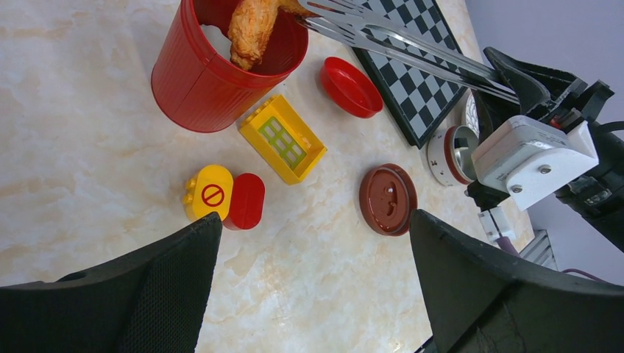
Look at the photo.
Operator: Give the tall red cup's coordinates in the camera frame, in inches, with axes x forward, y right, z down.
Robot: (10.2, -3.3, -3.0)
